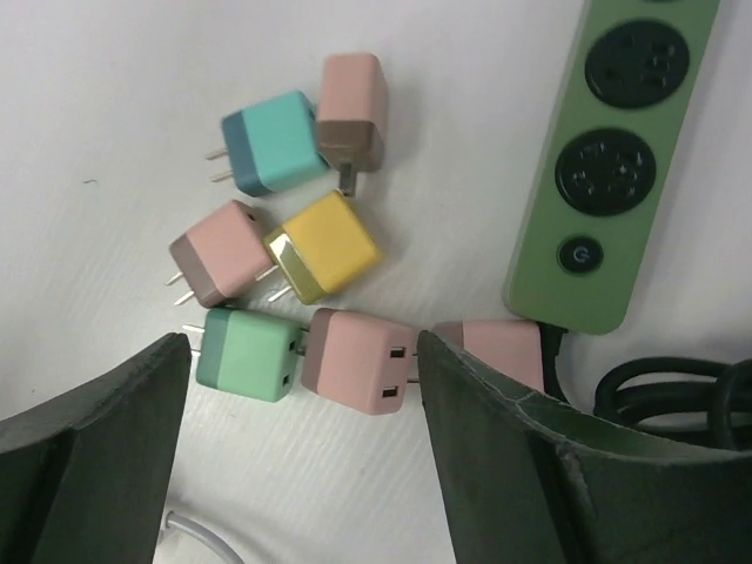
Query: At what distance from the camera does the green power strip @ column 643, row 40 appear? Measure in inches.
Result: About 8.0 in
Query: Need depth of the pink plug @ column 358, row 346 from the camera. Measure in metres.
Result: About 0.228 m
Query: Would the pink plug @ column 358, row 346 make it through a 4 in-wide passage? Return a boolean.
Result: True
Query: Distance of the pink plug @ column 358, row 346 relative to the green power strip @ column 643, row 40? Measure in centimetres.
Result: About 17.1 cm
